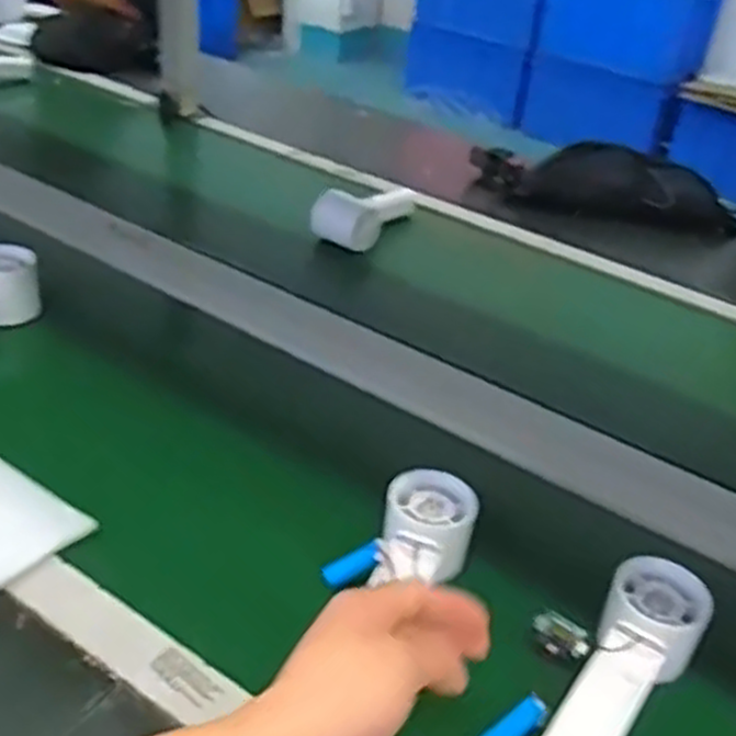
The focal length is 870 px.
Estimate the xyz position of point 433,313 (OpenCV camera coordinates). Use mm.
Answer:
(88, -73, 1155)

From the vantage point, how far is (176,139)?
4.613ft

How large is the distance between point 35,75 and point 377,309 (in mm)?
728

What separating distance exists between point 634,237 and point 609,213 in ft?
0.165

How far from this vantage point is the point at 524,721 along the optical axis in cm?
49.5

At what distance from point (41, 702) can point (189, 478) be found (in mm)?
480

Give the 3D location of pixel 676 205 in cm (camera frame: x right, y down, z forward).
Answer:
(43.5, -22.9, 122.1)

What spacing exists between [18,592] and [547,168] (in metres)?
0.957

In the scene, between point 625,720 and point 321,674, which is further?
point 625,720

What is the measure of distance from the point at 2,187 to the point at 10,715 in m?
0.769

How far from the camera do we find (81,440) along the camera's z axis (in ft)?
2.813

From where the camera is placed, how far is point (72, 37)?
1.564 metres

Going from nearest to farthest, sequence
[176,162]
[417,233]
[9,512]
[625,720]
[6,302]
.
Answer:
[625,720] < [9,512] < [6,302] < [417,233] < [176,162]

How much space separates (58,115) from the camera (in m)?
1.737

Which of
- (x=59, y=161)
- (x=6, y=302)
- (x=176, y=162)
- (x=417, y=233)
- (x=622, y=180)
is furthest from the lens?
(x=59, y=161)

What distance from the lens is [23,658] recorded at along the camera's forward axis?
504 mm

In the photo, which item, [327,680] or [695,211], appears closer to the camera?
[327,680]

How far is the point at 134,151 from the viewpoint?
1.885 metres

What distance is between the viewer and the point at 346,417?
100.1 cm

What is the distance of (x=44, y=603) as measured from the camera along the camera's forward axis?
0.540 metres

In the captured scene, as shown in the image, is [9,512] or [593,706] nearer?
[593,706]

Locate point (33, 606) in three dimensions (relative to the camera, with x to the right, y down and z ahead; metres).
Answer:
(-0.206, 0.147, 0.537)

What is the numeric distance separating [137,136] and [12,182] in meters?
0.805
